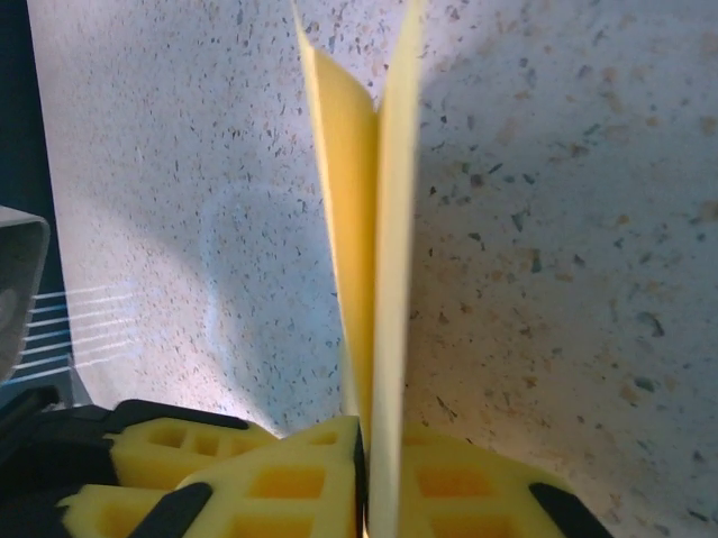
the spot at (x=290, y=513) camera depth ... 56 millimetres
the spot at (x=64, y=418) depth ... 119 millimetres
farther target (the spot at (x=502, y=489), the spot at (x=230, y=60)) ... The spot at (x=230, y=60)
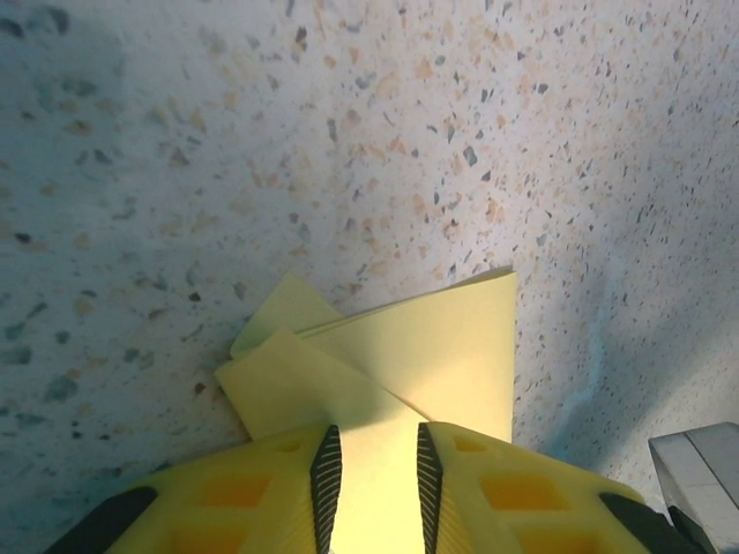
the spot at (x=582, y=192) camera depth ... 130 millimetres
the spot at (x=224, y=103) depth ... 63 millimetres
farther target (the spot at (x=462, y=179), the spot at (x=613, y=431)) ... The spot at (x=613, y=431)
